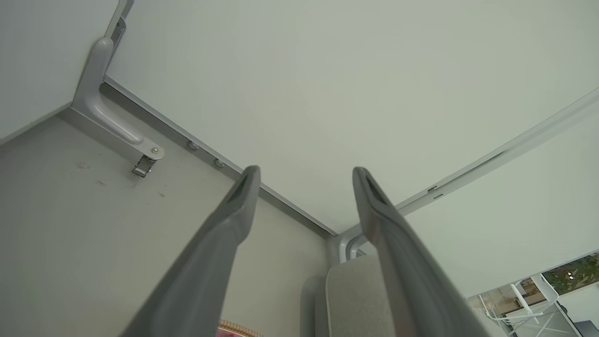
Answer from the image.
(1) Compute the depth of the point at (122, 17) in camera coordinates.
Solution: 19.0 in
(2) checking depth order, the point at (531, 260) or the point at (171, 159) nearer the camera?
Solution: The point at (171, 159)
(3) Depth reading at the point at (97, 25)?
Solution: 14.5 in
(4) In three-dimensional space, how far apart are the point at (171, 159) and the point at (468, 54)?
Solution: 32.9 in
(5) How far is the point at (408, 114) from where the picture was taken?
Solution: 24.9 in
